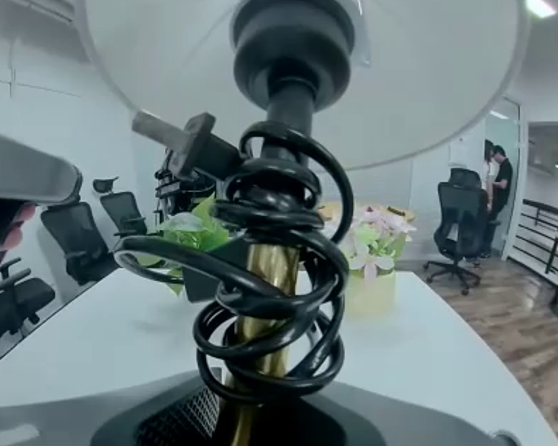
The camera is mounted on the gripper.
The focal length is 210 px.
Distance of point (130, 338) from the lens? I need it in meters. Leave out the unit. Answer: 0.27
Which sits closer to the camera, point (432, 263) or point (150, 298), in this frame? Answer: point (150, 298)
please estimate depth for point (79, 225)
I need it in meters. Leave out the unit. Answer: 1.40
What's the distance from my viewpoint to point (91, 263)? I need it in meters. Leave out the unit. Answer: 1.31
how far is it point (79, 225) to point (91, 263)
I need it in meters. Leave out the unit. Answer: 0.39
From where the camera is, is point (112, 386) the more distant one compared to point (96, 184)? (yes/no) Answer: No
